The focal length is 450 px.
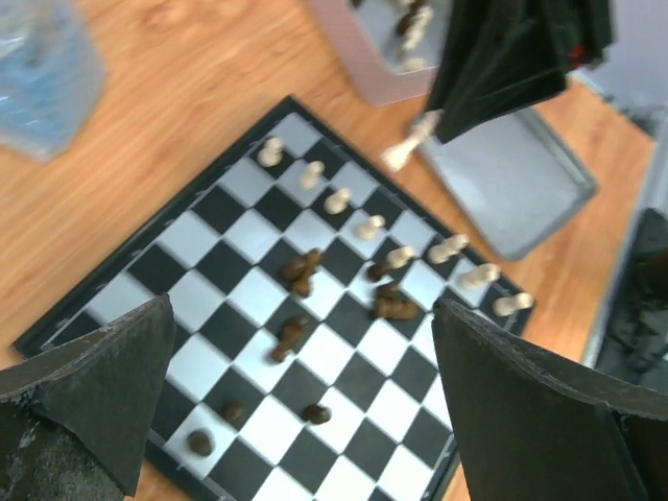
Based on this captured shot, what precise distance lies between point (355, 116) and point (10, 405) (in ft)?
1.49

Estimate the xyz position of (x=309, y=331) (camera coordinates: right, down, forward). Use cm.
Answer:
(-2.0, 6.5, 36.1)

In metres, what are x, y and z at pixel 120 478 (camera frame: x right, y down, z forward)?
(-0.050, 0.054, 0.102)

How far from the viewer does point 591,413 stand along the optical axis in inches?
2.78

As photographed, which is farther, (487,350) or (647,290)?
(647,290)

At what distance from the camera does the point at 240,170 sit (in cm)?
38.9

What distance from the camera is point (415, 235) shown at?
429mm

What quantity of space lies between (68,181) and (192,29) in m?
0.20

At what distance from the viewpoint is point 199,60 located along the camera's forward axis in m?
0.44

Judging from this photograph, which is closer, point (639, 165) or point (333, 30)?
point (333, 30)

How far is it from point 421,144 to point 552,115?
0.745 feet

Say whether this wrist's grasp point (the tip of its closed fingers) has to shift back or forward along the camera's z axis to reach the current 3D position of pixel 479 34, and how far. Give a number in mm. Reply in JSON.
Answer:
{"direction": "forward", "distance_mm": 112}

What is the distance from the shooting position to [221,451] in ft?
1.02

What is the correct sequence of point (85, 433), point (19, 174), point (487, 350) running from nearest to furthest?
1. point (85, 433)
2. point (487, 350)
3. point (19, 174)

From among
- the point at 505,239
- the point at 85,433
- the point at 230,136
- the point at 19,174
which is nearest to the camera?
the point at 85,433

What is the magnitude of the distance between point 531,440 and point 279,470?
0.891 feet

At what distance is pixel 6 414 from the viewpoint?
0.203ft

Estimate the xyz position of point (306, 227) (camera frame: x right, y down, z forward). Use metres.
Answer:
(-0.025, -0.020, 0.393)

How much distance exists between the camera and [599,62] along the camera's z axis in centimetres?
25.8

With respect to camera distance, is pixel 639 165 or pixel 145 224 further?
pixel 639 165

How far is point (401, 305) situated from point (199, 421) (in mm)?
181

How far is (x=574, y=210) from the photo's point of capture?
1.744ft

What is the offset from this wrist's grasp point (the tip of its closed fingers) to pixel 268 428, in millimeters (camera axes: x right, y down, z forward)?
(-38, 111, 177)

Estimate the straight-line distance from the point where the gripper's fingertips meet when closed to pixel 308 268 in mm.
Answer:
216

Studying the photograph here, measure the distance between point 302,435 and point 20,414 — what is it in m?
0.29

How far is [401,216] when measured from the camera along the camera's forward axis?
431 mm

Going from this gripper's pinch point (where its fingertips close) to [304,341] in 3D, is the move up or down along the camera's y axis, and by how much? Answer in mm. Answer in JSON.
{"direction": "down", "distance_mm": 53}
